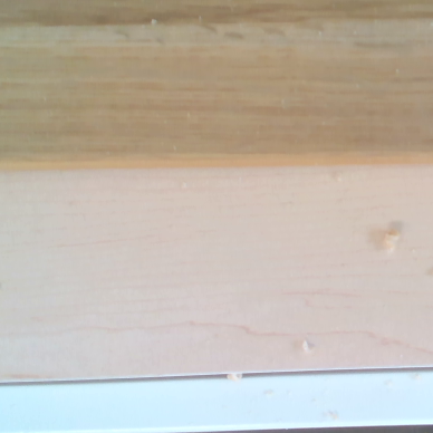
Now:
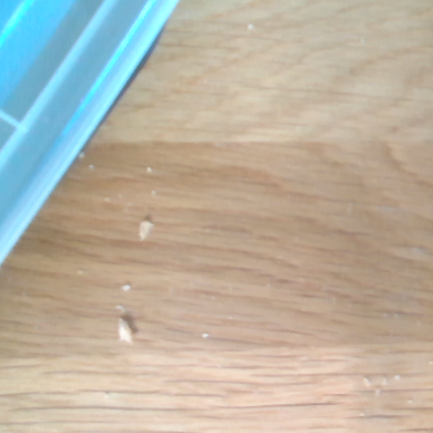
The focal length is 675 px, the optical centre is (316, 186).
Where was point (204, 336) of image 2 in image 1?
out of view
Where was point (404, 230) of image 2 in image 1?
out of view
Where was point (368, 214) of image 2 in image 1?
out of view
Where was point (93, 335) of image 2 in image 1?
out of view
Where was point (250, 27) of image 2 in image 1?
out of view
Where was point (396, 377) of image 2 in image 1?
out of view
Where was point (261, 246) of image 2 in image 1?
out of view
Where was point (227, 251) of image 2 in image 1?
out of view
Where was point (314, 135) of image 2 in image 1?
out of view
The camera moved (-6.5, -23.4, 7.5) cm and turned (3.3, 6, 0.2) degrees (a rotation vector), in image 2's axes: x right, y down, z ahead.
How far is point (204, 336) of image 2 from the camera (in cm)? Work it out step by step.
Match in image 1: out of view, so can't triangulate
Estimated depth: about 15.6 cm
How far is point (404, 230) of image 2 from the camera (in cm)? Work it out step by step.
Match in image 1: out of view, so can't triangulate
Estimated depth: about 16.3 cm
